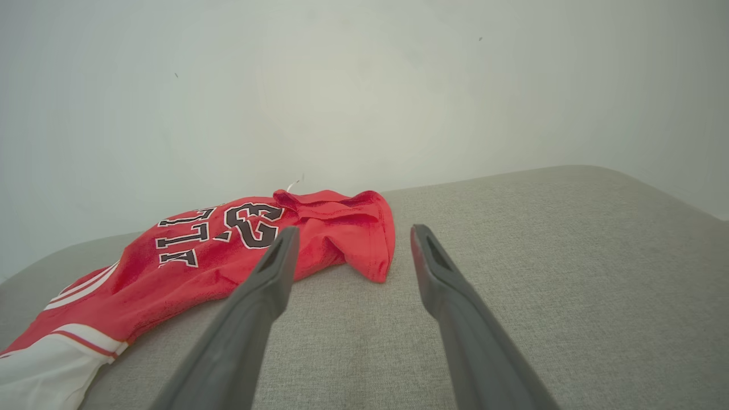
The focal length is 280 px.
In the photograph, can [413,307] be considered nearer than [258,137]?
Yes

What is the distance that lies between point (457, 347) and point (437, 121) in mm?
558

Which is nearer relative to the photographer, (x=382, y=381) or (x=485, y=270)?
(x=382, y=381)

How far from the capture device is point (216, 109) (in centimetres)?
56.4

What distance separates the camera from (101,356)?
221 millimetres

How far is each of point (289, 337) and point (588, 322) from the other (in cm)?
23.2

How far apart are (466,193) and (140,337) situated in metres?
0.420

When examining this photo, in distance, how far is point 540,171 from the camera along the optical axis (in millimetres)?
457

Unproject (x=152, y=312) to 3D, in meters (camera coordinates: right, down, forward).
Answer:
(-0.190, 0.098, 0.248)

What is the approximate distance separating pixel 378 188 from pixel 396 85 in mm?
222

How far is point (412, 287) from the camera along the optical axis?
25.5 cm

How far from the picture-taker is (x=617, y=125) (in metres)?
0.560

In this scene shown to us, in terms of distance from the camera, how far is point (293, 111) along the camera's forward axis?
56.5cm

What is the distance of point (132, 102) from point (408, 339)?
0.691 metres

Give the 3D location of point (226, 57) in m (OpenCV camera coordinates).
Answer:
(-0.255, -0.281, 0.518)

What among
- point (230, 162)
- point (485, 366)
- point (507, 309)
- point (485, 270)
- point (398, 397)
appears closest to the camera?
point (485, 366)

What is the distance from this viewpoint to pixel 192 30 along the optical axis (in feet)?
1.632

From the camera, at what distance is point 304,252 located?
0.282 metres

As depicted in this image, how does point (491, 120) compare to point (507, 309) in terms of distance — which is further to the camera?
point (491, 120)

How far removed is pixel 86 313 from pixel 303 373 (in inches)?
8.65

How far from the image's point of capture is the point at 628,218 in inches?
11.72

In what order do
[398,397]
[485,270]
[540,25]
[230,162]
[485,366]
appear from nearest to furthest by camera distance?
[485,366], [398,397], [485,270], [540,25], [230,162]

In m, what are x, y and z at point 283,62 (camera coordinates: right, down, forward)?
(-0.147, -0.270, 0.523)
